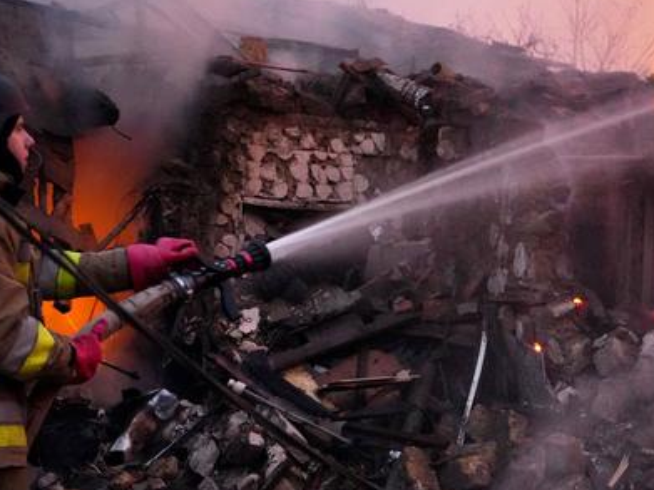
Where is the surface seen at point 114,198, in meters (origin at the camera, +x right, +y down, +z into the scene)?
(-2.64, -0.58, 10.37)

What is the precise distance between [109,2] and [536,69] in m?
8.53

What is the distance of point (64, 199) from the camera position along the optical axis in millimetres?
8627

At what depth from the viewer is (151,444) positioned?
7877 mm

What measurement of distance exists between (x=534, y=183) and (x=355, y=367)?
300 centimetres

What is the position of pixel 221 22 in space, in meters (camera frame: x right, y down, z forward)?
(-1.69, -3.54, 13.60)

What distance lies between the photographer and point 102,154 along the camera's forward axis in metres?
10.2

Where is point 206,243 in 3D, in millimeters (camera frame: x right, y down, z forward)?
(-1408, -18, 9743)

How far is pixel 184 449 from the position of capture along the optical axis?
762 centimetres

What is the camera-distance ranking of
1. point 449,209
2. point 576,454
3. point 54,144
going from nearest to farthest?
point 576,454 < point 54,144 < point 449,209

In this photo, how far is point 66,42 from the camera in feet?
28.6

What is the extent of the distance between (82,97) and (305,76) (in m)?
3.10

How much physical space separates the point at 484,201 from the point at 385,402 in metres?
2.85

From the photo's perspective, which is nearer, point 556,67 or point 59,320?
point 59,320

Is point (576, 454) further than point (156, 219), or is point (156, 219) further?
point (156, 219)

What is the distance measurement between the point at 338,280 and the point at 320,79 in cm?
255

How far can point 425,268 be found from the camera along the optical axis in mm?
9513

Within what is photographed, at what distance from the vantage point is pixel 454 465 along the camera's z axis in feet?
22.4

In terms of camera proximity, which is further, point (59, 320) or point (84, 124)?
point (59, 320)

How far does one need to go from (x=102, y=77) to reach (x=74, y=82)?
2.73 feet

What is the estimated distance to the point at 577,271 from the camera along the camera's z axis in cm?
952

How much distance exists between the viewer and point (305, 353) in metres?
8.41

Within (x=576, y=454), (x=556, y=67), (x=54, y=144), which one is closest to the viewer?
(x=576, y=454)
